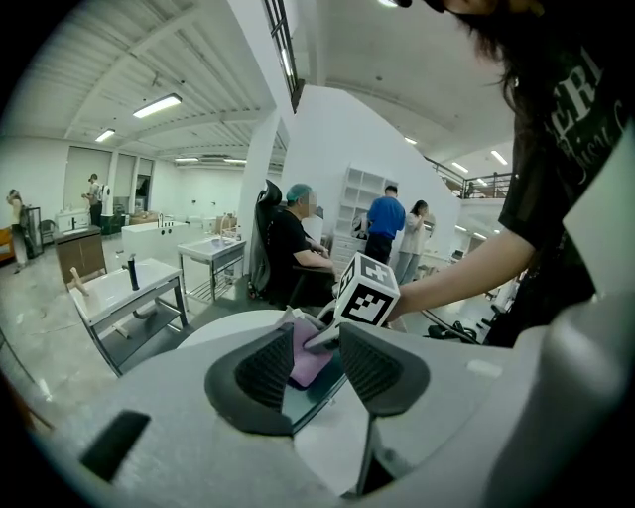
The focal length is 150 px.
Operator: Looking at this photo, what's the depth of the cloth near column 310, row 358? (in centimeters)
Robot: 24.2 cm.
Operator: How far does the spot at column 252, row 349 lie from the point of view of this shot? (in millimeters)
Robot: 61 mm.
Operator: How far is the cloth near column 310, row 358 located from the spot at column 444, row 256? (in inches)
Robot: 154.3 in.
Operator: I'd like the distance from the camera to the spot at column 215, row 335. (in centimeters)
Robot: 32.1 cm.
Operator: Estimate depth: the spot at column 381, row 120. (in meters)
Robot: 2.311 m.
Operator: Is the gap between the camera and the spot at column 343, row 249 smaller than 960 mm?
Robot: No.
